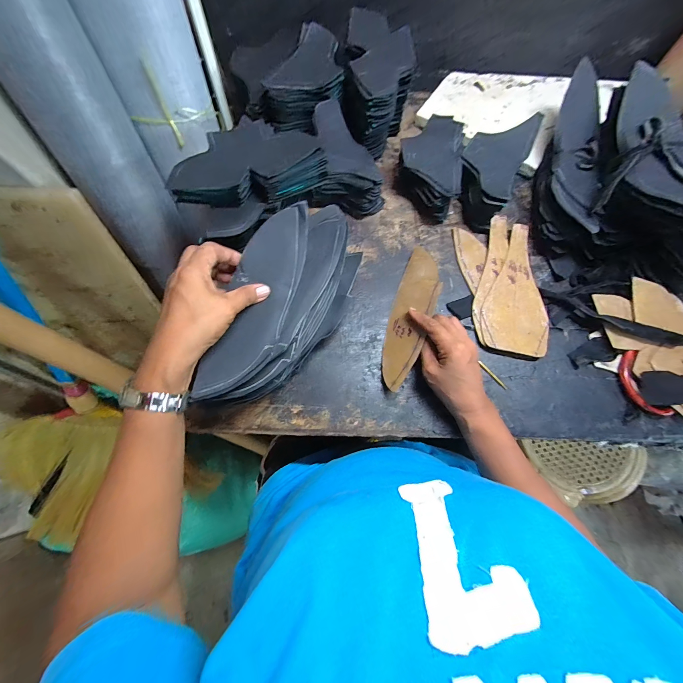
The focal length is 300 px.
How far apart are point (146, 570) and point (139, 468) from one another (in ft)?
0.265

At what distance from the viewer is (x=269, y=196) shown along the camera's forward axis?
381 millimetres

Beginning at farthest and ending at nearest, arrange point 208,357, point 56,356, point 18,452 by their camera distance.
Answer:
point 18,452 → point 56,356 → point 208,357

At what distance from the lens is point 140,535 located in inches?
9.05

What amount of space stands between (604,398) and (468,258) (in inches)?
10.28

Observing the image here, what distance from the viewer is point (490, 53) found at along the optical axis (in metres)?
0.533

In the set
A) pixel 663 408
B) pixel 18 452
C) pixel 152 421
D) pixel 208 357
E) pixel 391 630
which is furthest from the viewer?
pixel 18 452

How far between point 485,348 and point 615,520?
1156 millimetres

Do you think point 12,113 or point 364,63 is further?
point 364,63

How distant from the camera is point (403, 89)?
44.9 cm

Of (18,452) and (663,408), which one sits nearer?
(663,408)

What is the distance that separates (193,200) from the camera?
0.393 m

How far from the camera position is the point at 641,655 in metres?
0.156

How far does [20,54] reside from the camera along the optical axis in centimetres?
29.9

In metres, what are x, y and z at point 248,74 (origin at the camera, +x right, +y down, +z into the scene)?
(-0.140, -0.404, 0.450)

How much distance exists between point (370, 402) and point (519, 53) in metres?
0.665

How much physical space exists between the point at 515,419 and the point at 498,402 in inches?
1.13

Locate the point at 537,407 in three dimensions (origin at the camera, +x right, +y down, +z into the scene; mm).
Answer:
(257, 86, 391)

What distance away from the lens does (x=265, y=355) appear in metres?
0.311

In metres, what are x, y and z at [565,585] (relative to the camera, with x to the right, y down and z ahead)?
(0.140, 0.152, 0.186)

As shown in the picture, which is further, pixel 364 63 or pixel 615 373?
pixel 364 63

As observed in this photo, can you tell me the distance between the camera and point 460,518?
22.2 cm

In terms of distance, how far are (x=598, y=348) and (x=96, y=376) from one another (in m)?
0.758
